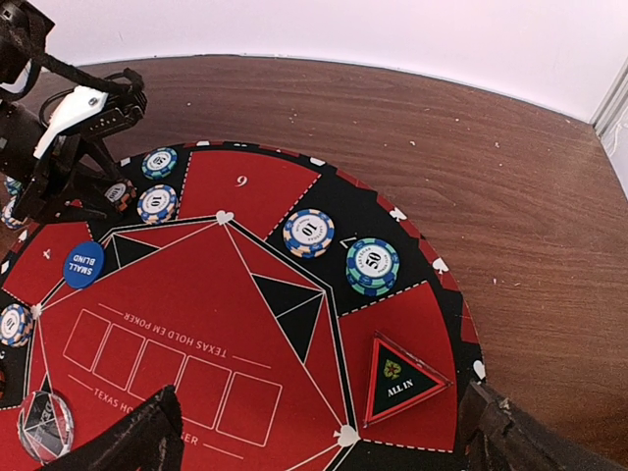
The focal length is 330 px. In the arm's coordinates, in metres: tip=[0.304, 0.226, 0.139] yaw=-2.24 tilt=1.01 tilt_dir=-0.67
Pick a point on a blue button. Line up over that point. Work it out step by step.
Blue button: at (83, 265)
Spot straight below the gripper: (323, 422)
Error right in the image ~ -0.217 m
Error up in the image ~ 0.111 m
Image right, in the arm's axes = (cos(yaw), sin(yaw)) = (cos(-2.24), sin(-2.24)) = (-0.620, -0.784)
Image up, in the arm's axes = (-sin(yaw), cos(yaw)) = (0.784, -0.620)
Move = error right * image right + error up * image up = -0.217 * (-0.620, -0.784) + 0.111 * (0.784, -0.620) = (0.222, 0.101) m
Target = tip + move = (0.304, 0.226) + (0.222, 0.101) = (0.526, 0.327) m
Length of the move = sqrt(0.222**2 + 0.101**2) = 0.244 m
Lined up already (within 0.02 m)? 0.244 >= 0.02, so no
